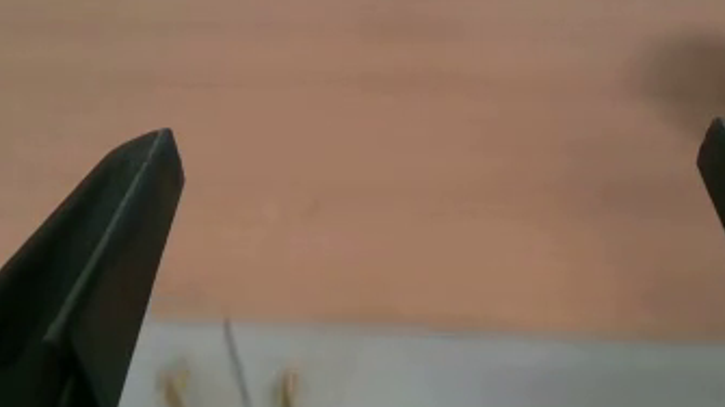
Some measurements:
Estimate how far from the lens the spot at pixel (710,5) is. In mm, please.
I'd say 718 mm.
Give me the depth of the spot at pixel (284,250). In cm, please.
The spot at pixel (284,250) sits about 47.2 cm away.
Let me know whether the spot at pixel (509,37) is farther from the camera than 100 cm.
no
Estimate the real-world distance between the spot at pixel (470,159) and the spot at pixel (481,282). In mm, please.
Best guess: 126 mm.
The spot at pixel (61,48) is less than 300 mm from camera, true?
no
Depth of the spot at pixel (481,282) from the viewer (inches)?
The camera is 17.4 in from the spot at pixel (481,282).
